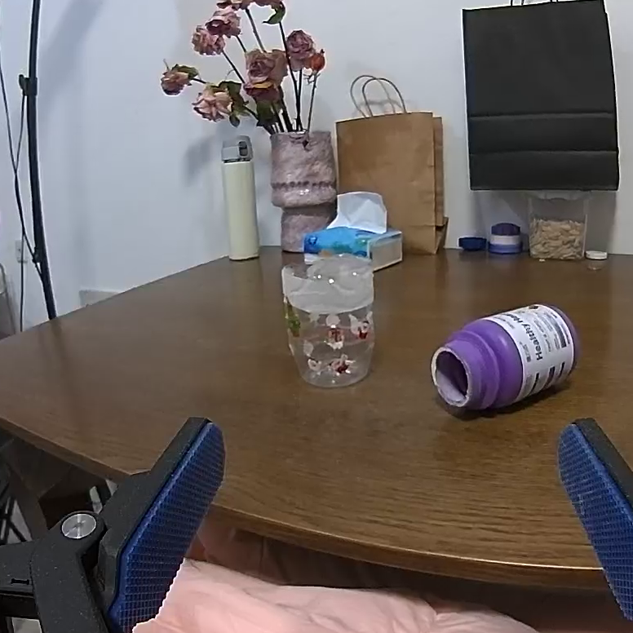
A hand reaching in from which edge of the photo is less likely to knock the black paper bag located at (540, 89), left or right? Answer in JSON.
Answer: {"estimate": "left"}
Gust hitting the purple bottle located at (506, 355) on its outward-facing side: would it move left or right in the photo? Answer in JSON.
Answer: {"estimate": "left"}
